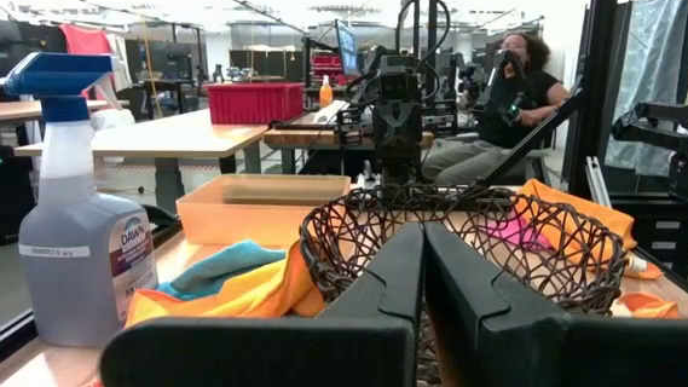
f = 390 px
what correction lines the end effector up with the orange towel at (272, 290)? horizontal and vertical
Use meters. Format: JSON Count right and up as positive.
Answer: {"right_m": -0.127, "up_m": -0.186}
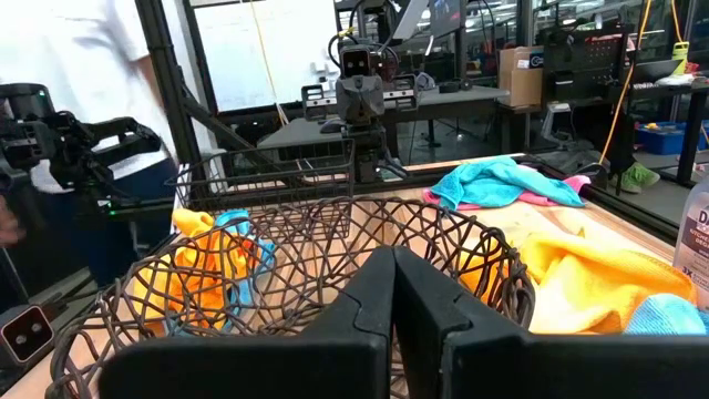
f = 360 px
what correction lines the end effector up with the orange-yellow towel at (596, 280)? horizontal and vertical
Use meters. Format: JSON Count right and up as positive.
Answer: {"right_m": 0.216, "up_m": -0.135}
